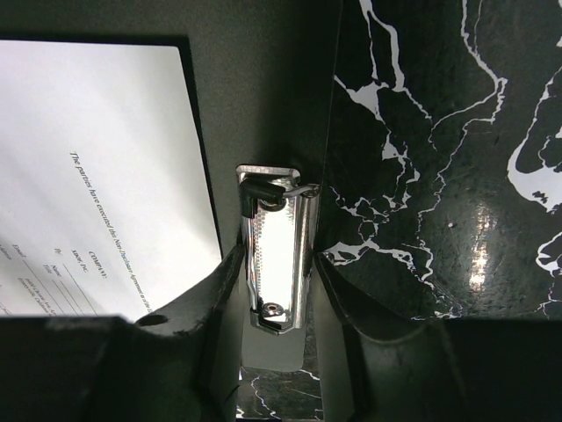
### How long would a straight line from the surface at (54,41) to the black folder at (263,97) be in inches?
2.5 in

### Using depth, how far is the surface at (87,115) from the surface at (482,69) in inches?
4.8 in

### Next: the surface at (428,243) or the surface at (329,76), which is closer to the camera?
The surface at (329,76)

